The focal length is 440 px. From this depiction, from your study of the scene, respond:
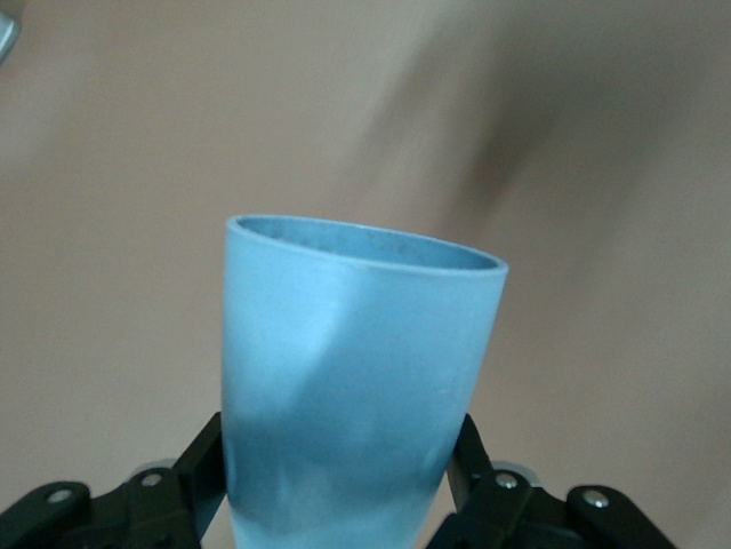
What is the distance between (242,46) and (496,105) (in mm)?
247

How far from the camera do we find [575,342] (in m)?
0.43

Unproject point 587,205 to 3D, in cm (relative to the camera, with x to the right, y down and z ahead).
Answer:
(21.1, -7.2, 42.5)

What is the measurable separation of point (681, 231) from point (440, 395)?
0.44 m

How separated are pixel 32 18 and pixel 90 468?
0.43m

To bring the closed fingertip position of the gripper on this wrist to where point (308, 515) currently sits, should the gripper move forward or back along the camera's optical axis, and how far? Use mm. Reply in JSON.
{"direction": "back", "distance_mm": 56}

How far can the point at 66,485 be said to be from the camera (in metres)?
0.11

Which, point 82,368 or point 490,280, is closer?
point 490,280

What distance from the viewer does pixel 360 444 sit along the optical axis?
10.2 cm

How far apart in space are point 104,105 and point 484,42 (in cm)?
36.5

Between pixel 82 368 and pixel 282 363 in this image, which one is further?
pixel 82 368

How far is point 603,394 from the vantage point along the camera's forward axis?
0.43m

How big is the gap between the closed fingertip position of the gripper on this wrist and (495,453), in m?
0.32

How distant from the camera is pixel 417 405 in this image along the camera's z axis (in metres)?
0.10

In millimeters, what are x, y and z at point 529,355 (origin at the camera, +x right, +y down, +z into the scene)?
(156, 74, 429)

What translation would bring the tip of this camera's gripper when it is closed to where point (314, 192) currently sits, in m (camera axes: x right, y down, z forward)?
(-0.041, -0.145, 0.257)

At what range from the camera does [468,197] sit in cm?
42.3

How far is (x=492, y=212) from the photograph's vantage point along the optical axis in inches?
16.70

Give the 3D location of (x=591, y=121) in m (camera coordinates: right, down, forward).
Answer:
(0.213, -0.151, 0.422)

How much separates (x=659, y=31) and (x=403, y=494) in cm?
50.2

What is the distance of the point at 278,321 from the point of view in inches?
3.72

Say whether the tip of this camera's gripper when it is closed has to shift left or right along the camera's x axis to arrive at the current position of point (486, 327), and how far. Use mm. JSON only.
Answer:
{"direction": "right", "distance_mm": 40}

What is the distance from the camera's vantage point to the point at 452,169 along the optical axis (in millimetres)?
422

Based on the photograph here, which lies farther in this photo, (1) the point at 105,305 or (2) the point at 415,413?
(1) the point at 105,305

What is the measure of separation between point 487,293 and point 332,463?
0.176ft
